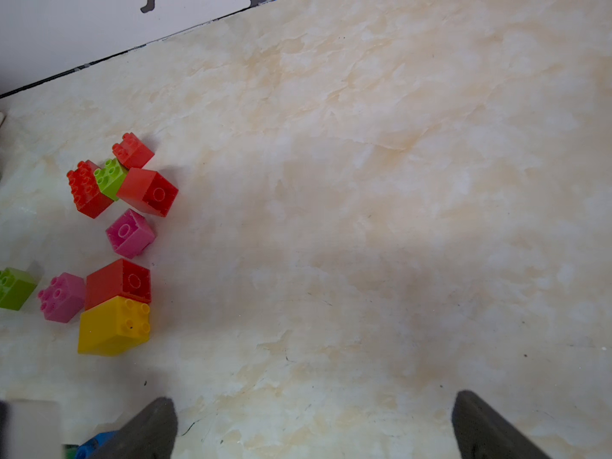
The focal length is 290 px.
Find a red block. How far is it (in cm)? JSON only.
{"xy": [118, 283], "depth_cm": 24.5}
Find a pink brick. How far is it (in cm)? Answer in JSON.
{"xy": [129, 232], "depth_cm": 27.9}
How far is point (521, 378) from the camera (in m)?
0.168
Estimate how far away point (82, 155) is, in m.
0.393
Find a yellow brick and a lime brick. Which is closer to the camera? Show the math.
Yellow brick: at (113, 325), depth ≈ 22.9 cm
Lime brick: at (110, 179), depth ≈ 32.2 cm
Depths: 22.9 < 32.2
Closer to the camera: yellow brick
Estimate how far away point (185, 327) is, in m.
0.246
